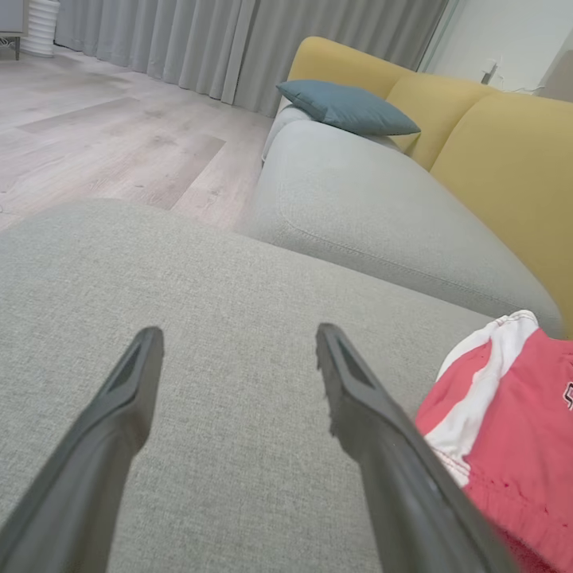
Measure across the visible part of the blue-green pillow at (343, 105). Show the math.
Physical size ≈ 65.3 cm
Endpoints: (278, 84), (419, 131)
Size in pixels = sqrt((419 - 278)^2 + (131 - 84)^2) = 149 px
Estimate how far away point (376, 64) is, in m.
2.446
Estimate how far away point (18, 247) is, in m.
0.321
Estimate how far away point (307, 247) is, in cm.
60.9
